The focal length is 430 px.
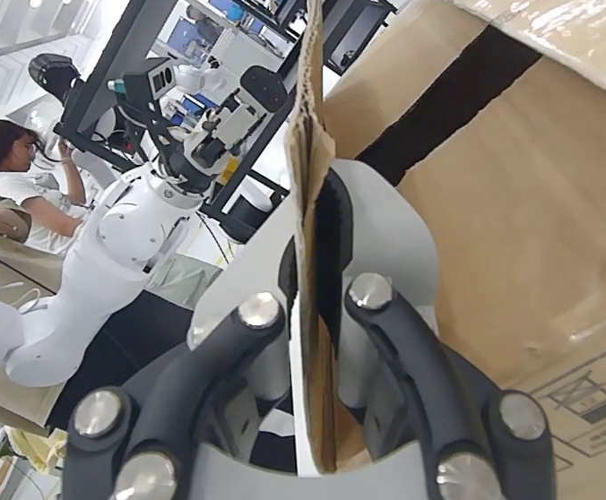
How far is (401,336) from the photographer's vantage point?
7.9cm

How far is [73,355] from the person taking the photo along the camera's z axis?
26.74 inches

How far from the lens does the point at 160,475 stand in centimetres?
6.2

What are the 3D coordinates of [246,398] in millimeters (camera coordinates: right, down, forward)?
(-10, 27, 85)

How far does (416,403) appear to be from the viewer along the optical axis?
0.072m

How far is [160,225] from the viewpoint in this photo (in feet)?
1.750

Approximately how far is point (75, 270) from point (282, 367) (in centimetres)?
57.2

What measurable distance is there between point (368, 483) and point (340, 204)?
0.193ft

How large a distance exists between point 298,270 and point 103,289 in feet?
1.828

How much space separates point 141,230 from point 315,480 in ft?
1.680

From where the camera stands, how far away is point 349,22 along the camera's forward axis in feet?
2.546

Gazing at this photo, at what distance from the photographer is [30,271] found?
901 mm

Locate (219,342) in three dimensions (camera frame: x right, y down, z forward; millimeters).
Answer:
(-15, 16, 81)

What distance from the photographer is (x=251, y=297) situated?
88 mm

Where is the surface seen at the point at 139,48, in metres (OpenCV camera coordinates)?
(-0.357, -0.418, 0.896)

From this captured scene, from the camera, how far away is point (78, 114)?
0.804 m
